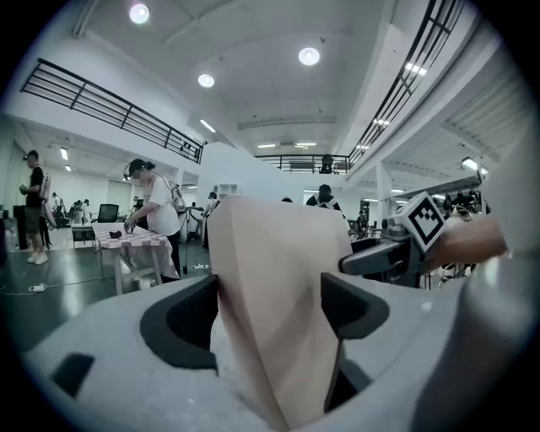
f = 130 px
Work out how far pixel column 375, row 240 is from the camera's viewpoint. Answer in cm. 19.9 cm, roughly.
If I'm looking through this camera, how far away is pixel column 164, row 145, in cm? 315.1 cm.
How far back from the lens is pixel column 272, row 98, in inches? Somewhere near 174.4 in.
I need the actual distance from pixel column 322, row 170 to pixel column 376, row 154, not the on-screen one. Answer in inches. I get 112.4 in.
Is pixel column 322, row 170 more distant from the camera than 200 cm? yes
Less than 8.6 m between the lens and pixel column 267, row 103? yes
